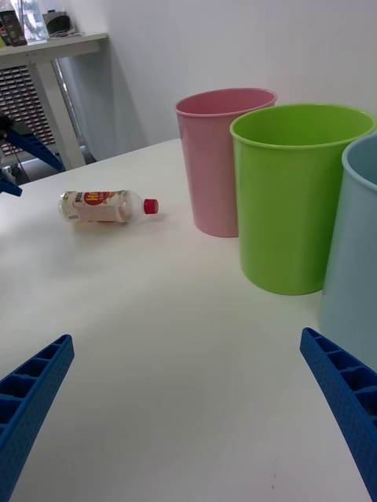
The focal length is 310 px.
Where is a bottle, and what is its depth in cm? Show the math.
Pixel: (125, 206)
Edge pixels: (59, 206), (158, 206)
Apparent span = 158 − 59 = 99 px
Actual span ≈ 20.2 cm
Distance = focal length × actual span / apparent span = 310 × 20.2 / 99 = 63.3 cm
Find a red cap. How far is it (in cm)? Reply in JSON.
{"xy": [149, 206], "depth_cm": 59.5}
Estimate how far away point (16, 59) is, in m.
1.175
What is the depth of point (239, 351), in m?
0.364
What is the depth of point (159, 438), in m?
0.312
